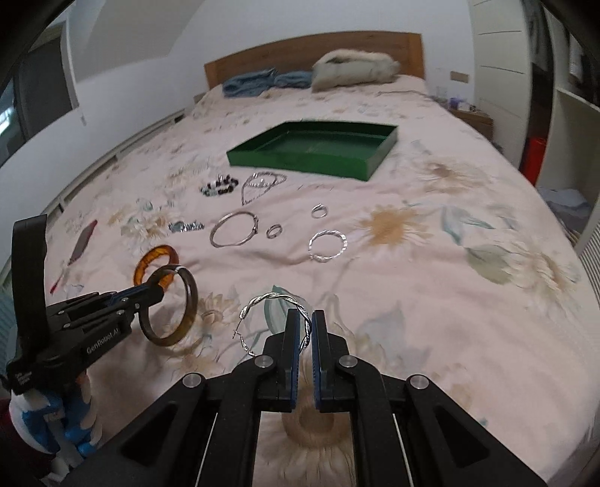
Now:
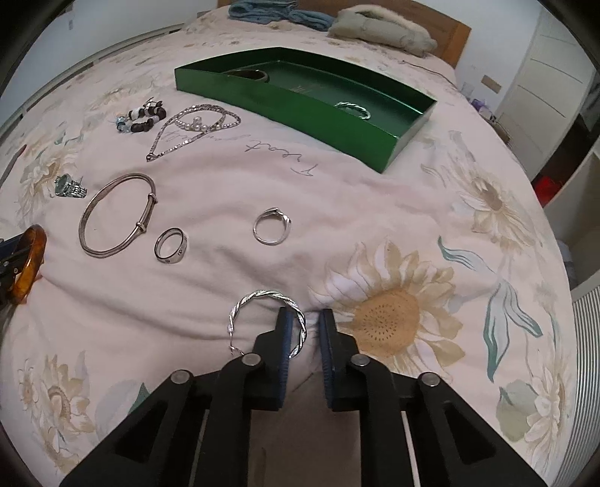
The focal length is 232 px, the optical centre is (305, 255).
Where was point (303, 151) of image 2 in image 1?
[324, 182]
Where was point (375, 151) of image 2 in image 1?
[361, 171]
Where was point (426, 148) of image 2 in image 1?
[393, 159]
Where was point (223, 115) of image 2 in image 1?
[275, 176]
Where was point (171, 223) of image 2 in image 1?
[272, 224]
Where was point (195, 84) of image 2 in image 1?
[244, 160]
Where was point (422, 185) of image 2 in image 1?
[390, 180]
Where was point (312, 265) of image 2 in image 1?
[340, 221]
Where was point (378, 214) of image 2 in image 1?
[366, 198]
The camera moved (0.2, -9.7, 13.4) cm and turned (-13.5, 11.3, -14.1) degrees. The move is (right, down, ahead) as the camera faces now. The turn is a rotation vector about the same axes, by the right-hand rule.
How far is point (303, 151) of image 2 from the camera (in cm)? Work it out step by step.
Same point in image 1: (324, 182)
Lens distortion: too large to triangulate
Depth ≈ 15.4 cm
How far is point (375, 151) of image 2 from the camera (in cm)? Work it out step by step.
Same point in image 1: (361, 171)
Lens distortion: too large to triangulate
Depth ≈ 15.1 cm
